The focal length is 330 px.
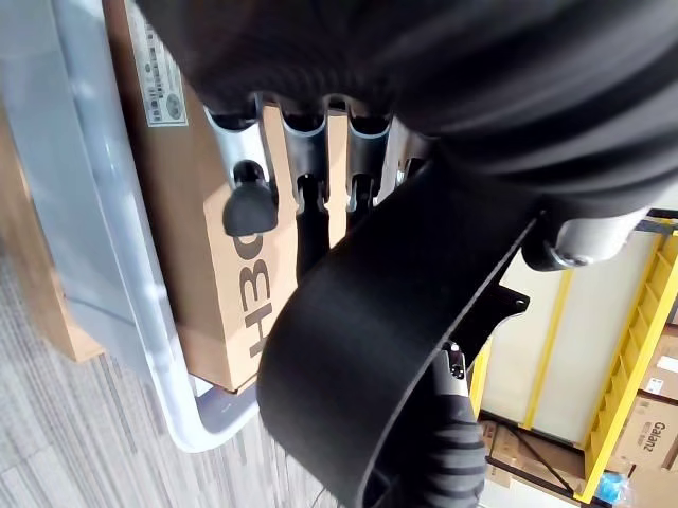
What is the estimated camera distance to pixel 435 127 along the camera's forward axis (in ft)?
0.217

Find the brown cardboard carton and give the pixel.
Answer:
[229, 280]

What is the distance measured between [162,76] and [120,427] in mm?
855

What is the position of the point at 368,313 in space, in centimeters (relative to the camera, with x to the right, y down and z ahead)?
(0.6, 1.2, 9.7)

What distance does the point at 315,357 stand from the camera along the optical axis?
0.101m

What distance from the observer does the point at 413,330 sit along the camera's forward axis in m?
0.090

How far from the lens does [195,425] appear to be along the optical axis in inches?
14.39

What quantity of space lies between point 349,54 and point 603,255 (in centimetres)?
9.3

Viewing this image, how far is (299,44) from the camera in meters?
0.064

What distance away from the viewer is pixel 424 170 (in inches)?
4.13

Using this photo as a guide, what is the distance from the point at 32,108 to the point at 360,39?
1.583 feet

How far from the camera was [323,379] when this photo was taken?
99 mm

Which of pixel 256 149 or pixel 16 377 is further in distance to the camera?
pixel 16 377

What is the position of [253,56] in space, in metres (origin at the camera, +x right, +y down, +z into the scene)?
(-0.020, -0.046, 0.070)

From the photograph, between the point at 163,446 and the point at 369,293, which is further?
the point at 163,446

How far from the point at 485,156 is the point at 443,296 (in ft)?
0.135

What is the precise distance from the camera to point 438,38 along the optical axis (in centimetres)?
5.1

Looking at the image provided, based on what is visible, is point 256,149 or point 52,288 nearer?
point 256,149
